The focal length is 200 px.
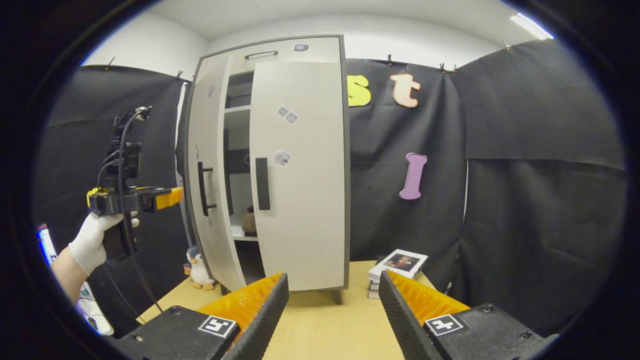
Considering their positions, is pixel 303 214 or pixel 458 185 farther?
pixel 458 185

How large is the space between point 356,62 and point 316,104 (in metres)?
0.852

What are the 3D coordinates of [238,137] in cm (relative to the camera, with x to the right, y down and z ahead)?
(-37.3, -22.6, 84.7)

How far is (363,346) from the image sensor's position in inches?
15.41

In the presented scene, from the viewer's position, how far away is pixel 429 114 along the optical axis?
0.981m

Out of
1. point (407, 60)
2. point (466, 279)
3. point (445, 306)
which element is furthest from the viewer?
point (407, 60)

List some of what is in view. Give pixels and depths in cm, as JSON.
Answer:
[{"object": "toy penguin", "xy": [198, 267], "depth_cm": 64.4}, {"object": "shoe cabinet", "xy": [278, 173], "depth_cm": 51.0}]

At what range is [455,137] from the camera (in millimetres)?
949

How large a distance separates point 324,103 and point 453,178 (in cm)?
91.1

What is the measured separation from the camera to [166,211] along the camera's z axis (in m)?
0.970

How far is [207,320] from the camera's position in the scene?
58mm

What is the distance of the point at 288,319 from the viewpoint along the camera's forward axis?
1.776ft

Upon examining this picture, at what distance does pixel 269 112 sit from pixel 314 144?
15.5 centimetres

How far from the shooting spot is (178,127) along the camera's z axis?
105.6cm

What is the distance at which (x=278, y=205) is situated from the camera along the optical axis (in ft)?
1.708

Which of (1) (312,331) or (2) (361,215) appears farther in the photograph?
(2) (361,215)

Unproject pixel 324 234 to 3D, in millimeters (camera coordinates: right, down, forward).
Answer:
(11, 175, 549)

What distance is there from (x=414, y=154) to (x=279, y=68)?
86.1 centimetres
